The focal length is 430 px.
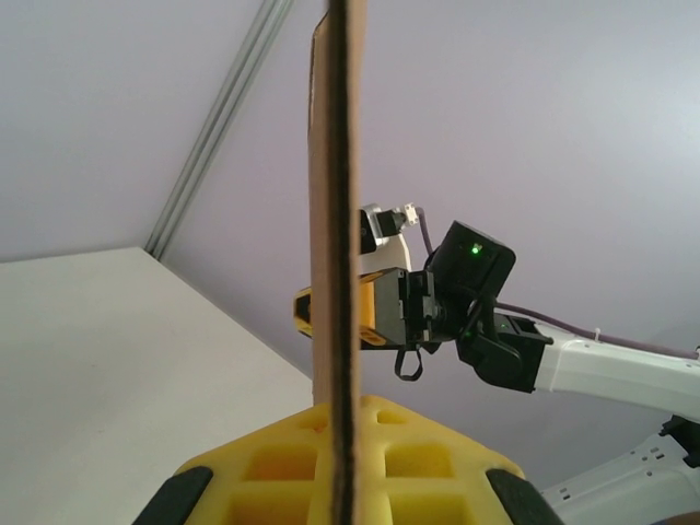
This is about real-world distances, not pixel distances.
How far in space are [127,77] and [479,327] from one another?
59.2 cm

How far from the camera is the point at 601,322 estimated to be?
71.8 centimetres

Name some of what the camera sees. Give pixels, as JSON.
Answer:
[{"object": "sheet", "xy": [334, 241]}]

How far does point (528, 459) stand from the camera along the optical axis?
0.794m

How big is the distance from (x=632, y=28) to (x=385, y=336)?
2.108 ft

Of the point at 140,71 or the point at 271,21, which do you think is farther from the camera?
the point at 271,21

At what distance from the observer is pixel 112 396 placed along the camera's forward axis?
0.531m

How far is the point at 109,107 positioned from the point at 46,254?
26.5 cm

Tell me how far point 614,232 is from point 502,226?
0.172 metres

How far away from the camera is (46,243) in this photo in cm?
67.5

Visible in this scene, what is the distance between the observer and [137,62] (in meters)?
0.616

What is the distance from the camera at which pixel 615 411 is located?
739 millimetres

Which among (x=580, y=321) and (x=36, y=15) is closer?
(x=36, y=15)

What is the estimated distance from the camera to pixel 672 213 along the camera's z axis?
0.662 meters

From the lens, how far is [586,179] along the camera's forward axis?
685mm

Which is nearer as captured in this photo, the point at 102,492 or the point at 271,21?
the point at 102,492

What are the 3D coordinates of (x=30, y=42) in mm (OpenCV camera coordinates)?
(-358, -249, 481)

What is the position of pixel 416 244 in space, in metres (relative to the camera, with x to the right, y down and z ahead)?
(0.125, -0.032, 0.765)
